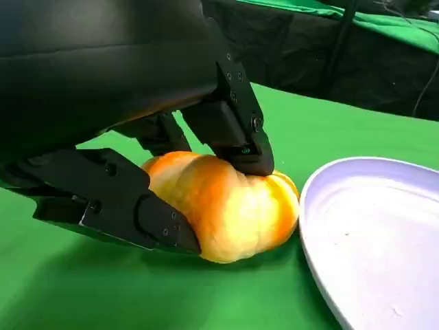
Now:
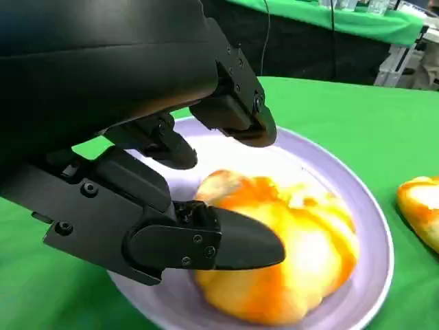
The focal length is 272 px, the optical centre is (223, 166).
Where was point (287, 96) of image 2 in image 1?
out of view
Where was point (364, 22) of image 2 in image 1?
out of view
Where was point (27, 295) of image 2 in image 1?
[236, 293]
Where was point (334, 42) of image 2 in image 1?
out of view
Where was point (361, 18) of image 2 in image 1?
out of view
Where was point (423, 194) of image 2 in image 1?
out of view
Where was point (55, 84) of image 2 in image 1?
on the gripper
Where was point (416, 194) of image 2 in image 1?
out of view
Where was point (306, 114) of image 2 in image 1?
out of view
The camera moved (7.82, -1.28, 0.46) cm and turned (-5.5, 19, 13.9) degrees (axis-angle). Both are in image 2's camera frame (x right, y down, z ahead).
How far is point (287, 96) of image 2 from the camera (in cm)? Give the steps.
Match in image 1: out of view, so can't triangulate
Depth ≈ 40.8 cm
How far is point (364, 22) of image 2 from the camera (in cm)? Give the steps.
Match in image 1: out of view, so can't triangulate
Depth ≈ 72.2 cm
